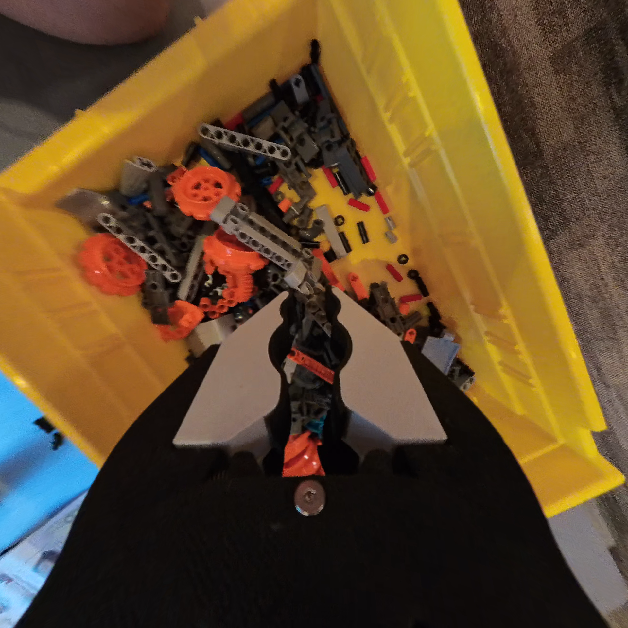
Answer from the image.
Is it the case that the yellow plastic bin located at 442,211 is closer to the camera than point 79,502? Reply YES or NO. YES.
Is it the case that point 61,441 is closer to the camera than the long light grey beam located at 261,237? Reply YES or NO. NO.
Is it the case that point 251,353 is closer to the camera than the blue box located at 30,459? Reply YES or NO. YES.
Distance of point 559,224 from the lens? About 88.8 cm.
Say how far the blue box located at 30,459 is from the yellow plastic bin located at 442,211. About 38.3 cm.
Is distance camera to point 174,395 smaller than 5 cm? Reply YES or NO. NO.
